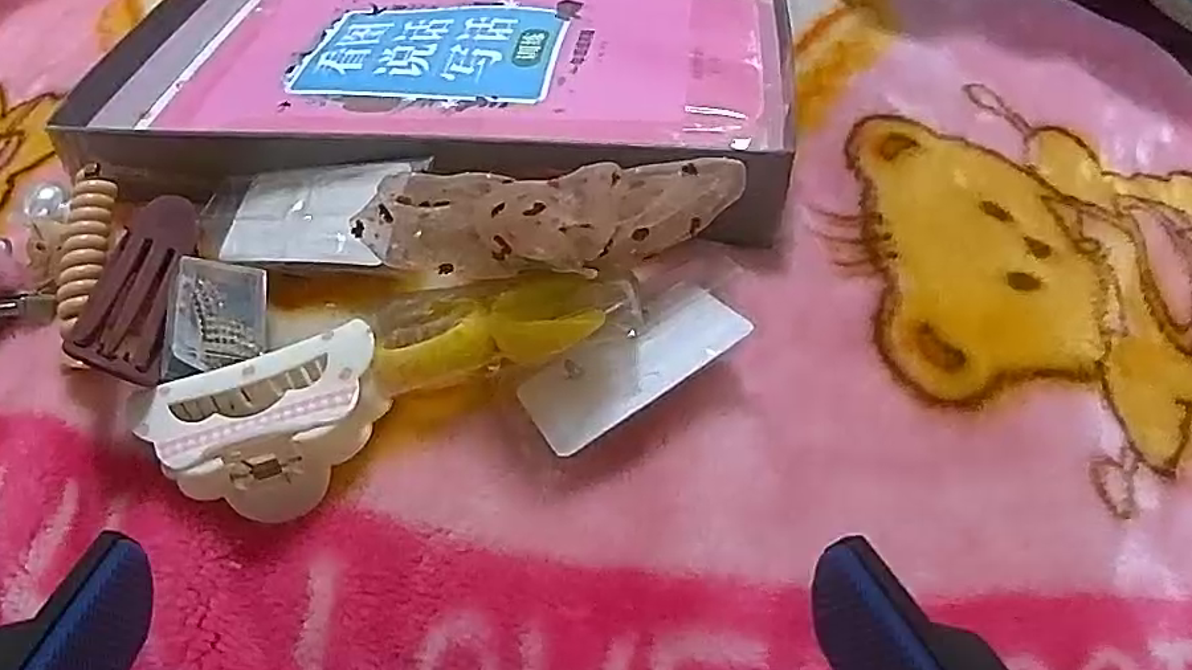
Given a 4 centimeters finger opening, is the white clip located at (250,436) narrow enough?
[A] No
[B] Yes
A
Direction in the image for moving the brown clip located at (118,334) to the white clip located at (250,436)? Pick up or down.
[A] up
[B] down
B
